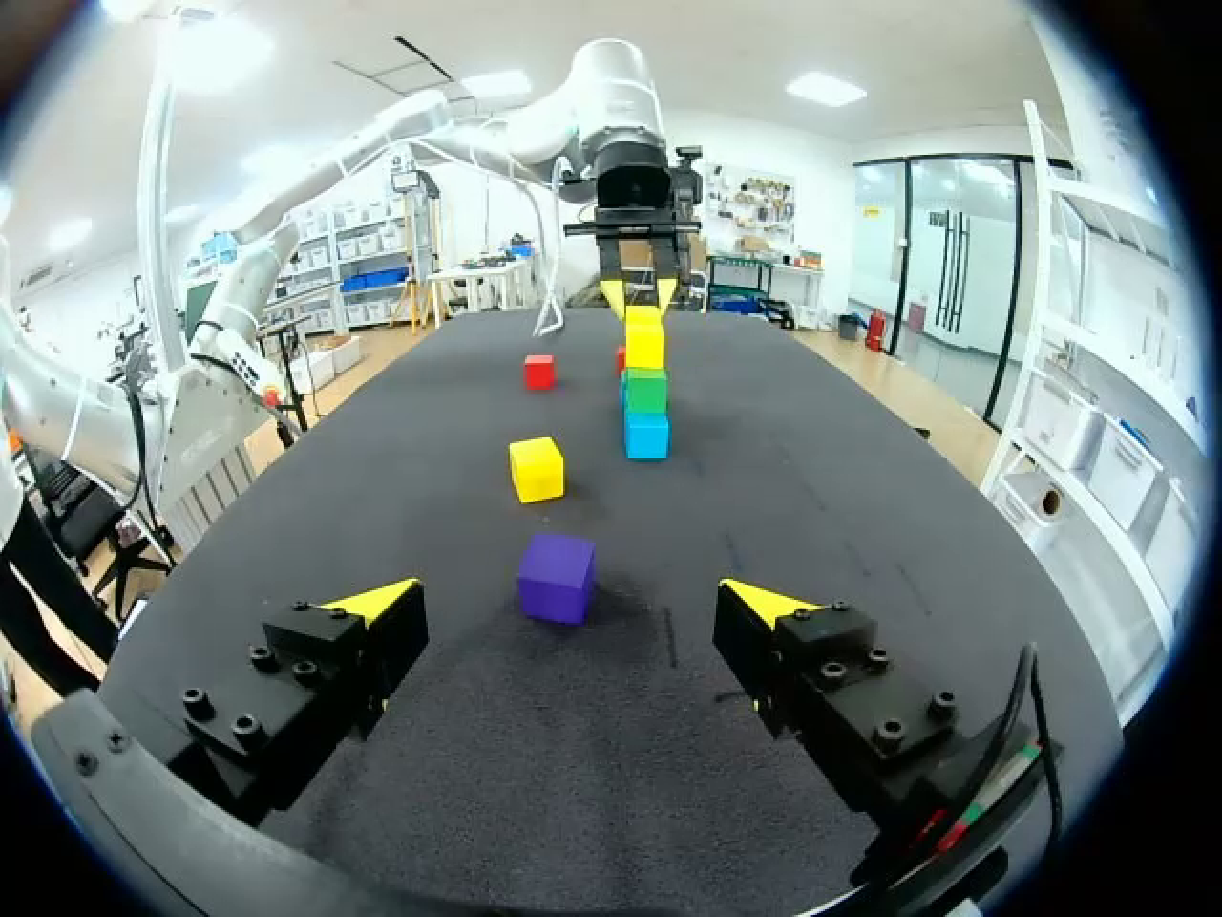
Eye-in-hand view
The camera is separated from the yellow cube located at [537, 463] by 10.0 inches.
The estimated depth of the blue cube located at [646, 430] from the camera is 11.8 inches.
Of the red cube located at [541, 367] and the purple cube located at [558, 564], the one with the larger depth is the red cube.
